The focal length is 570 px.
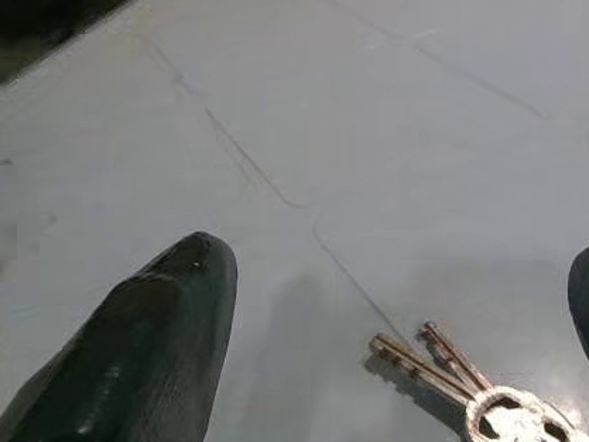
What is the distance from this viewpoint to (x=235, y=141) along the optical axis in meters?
0.240

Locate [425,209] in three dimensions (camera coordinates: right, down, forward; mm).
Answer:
(44, -4, 187)

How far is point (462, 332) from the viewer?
0.476 ft

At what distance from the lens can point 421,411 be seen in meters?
0.132

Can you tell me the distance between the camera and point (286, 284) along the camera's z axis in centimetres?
17.1

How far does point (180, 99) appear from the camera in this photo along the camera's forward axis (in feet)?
0.908

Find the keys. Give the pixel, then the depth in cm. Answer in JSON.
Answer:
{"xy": [497, 414], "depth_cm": 12.5}

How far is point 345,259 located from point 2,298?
0.352 feet

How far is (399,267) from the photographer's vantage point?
16.9 cm

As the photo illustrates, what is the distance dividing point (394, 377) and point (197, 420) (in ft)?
0.235

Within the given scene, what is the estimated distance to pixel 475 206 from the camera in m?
0.184

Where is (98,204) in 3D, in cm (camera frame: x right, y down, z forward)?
(-7.1, -0.6, 21.9)

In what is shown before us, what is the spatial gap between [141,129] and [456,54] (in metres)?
0.151

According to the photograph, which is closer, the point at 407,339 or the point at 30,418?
the point at 30,418

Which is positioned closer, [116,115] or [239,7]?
[116,115]

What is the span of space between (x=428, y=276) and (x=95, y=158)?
0.494 ft

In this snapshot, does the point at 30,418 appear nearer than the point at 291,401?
Yes

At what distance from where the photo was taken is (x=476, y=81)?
0.250 metres
